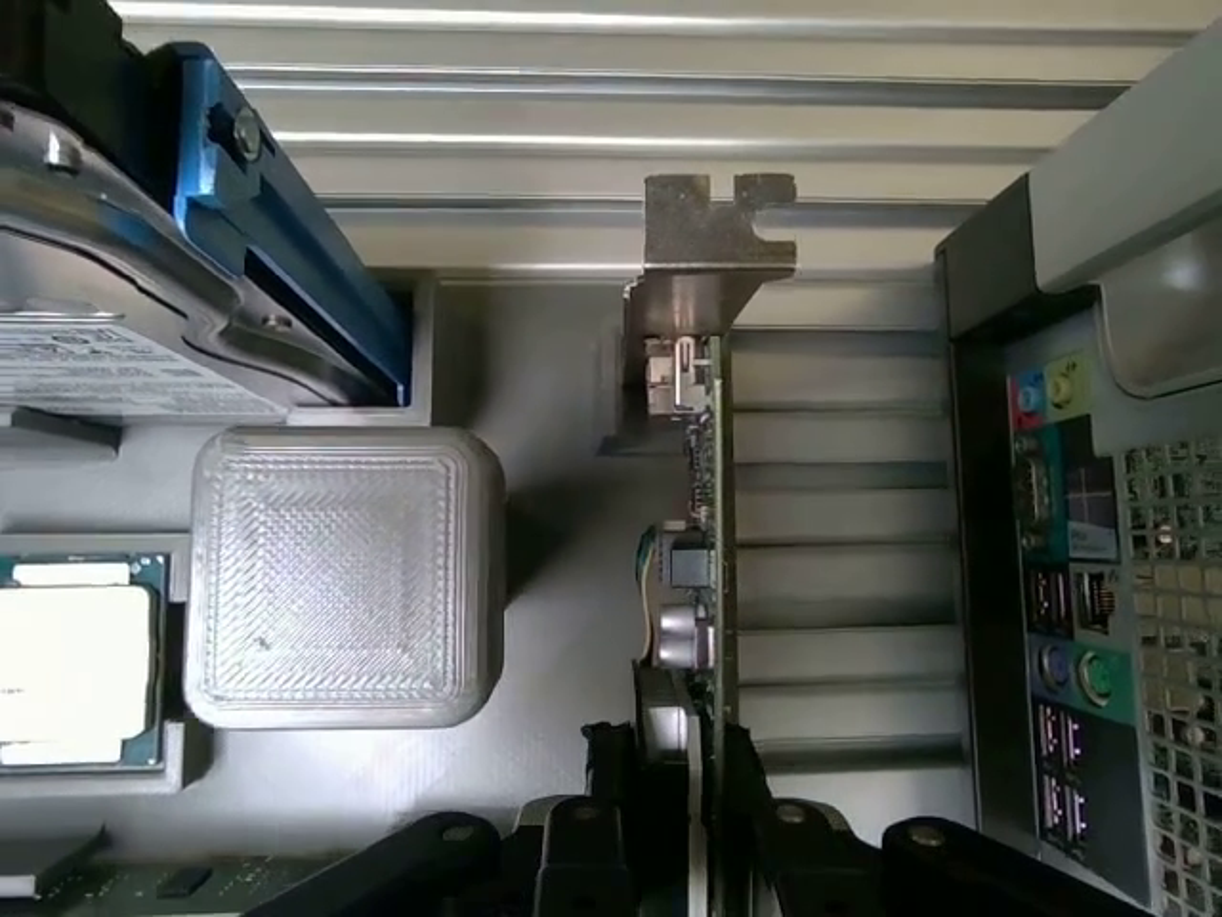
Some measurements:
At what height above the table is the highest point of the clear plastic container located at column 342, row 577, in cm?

14.3

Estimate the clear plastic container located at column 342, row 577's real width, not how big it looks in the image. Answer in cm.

2.8

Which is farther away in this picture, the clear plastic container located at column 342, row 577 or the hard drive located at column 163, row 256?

hard drive

